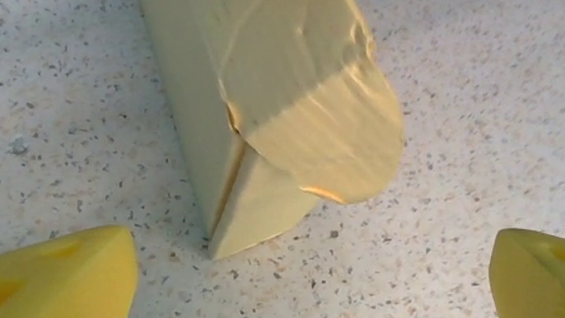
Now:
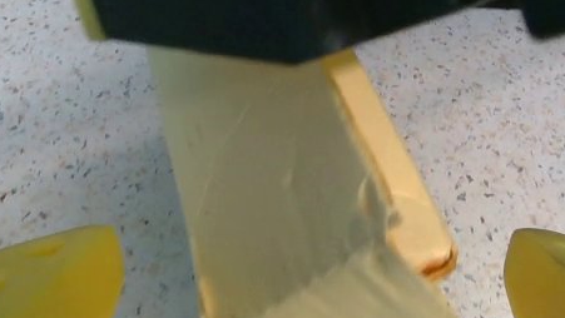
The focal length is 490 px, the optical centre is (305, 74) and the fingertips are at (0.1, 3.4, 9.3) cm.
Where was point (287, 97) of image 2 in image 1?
out of view
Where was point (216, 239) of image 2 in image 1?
[244, 77]
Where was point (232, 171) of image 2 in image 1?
[258, 32]
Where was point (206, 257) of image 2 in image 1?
[232, 89]
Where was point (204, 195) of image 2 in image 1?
[230, 50]
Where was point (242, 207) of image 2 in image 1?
[266, 53]
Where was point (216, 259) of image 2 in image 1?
[241, 88]
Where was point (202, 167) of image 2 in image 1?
[231, 32]
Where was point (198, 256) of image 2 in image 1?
[225, 90]
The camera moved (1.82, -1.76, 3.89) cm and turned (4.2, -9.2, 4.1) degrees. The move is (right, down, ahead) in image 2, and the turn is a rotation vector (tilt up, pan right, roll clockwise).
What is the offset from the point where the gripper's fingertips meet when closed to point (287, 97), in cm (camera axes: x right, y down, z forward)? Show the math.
In image 1: out of view, so can't triangulate
Depth by eye ~ 7.4 cm
Right of the camera = (x - centre x) * depth / focal length = (287 - 305) * 7.4 / 490 = -0.3 cm
Down from the camera = (y - centre y) * depth / focal length = (97 - 74) * 7.4 / 490 = 0.3 cm
Offset = (right, down, depth) - fingertips = (-0.3, 0.3, 7.4) - (0.1, 3.4, 9.3) = (-0.4, -3.1, -1.9) cm
Is that point where the fingertips would close? no
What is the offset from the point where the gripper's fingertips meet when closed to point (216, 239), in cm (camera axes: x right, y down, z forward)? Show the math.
In image 1: (244, 77)
Lens distortion: small
Without the rotation = (244, 77) rotated by (-4.2, 9.2, -4.1) degrees = (325, 114)
Shift in y = 114 - 239 = -125 px
Pixels from centre = 114 - 74 = 40 px
Depth = (focal length * move down - pixels from centre * move ahead) / shift = (490 * (-1.76) - 40 * 3.89) / (-125) = (-862.4 - 155.6) / (-125) = -1018 / (-125) = 8.1 cm
Right of the camera = (x - centre x) * depth / focal length = (216 - 305) * 8.1 / 490 = -1.5 cm
Down from the camera = (y - centre y) * depth / focal length = (239 - 74) * 8.1 / 490 = 2.7 cm
Offset = (right, down, depth) - fingertips = (-1.5, 2.7, 8.1) - (0.1, 3.4, 9.3) = (-1.6, -0.7, -1.2) cm
Is that point where the fingertips would close? maybe
